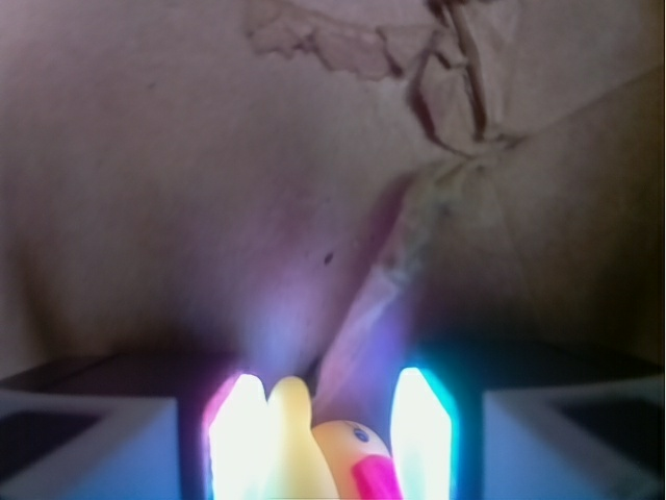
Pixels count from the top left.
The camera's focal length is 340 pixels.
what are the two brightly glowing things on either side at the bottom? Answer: the gripper's fingertips
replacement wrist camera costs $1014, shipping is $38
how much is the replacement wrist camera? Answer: $1014
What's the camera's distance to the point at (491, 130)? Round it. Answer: 5 cm or so.
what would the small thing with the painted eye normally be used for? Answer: playing with, as a toy
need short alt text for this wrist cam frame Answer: Gripper view over creased, torn brown surface
